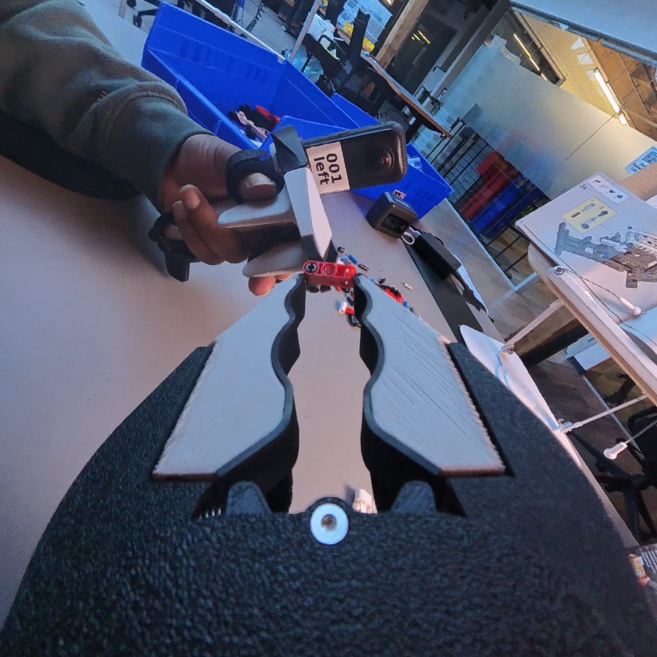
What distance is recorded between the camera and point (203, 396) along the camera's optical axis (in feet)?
0.263

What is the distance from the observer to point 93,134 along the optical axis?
0.783ft

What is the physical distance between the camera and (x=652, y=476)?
5.609ft

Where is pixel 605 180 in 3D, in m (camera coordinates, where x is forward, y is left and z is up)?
(0.444, -0.386, 0.207)

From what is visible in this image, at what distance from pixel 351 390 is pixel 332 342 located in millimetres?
55

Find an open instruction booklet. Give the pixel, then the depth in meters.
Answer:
(621, 233), 0.411 meters

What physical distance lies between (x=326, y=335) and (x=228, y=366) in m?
0.258

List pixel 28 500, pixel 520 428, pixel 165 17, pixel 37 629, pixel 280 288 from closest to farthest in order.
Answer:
pixel 37 629 < pixel 520 428 < pixel 280 288 < pixel 28 500 < pixel 165 17

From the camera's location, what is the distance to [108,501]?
60mm

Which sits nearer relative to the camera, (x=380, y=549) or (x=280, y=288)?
(x=380, y=549)

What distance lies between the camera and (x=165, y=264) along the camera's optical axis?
28.0 cm

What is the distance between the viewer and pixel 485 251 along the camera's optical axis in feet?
14.697

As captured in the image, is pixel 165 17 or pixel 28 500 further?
pixel 165 17

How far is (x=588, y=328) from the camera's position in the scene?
1.346 ft

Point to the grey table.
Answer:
(46,323)

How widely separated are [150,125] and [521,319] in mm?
3746

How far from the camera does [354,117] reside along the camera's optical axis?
0.740 metres

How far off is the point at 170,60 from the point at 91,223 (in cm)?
33.1

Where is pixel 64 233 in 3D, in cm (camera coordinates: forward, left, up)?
(24.4, 19.5, 7.1)
